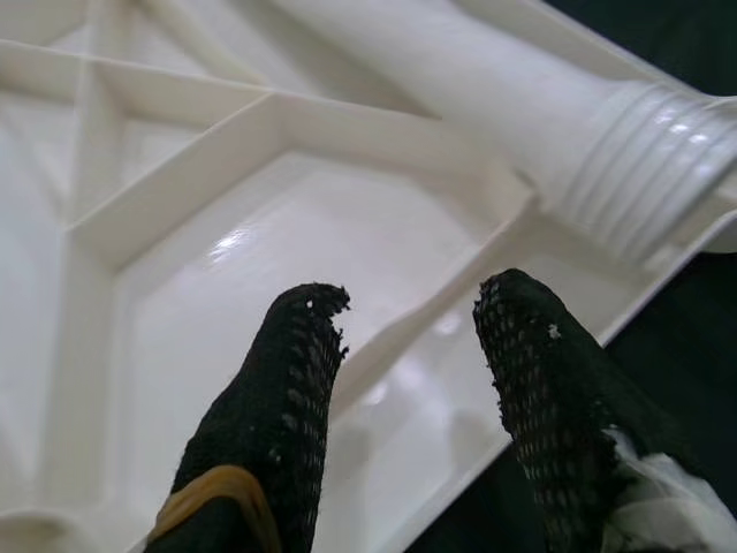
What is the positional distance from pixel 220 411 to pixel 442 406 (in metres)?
0.105

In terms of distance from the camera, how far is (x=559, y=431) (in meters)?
0.065

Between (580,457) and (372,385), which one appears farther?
(372,385)

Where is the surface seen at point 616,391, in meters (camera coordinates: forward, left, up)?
(0.062, -0.034, -0.017)

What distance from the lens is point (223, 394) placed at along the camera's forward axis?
6.9 centimetres

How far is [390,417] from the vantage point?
15.6cm

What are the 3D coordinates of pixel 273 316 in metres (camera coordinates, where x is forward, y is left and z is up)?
(0.082, 0.017, -0.008)

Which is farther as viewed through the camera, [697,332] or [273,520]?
[697,332]

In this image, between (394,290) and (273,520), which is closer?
(273,520)

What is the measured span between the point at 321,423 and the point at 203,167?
0.456 ft

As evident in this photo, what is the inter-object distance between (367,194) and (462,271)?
0.054 m

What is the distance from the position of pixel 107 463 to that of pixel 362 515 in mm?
85

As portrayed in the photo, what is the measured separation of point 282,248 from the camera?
18.3 cm

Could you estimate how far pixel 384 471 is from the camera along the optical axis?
15.0 centimetres

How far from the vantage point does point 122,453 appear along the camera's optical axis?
0.501 feet

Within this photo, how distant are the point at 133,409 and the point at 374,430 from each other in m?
0.084

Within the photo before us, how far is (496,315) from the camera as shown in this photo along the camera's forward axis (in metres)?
0.086

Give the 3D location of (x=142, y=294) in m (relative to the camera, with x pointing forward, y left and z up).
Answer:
(0.178, 0.087, -0.010)

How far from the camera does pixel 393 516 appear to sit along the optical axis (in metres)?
0.144

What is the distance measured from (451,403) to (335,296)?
0.083 m

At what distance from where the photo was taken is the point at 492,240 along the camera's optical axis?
6.40 inches
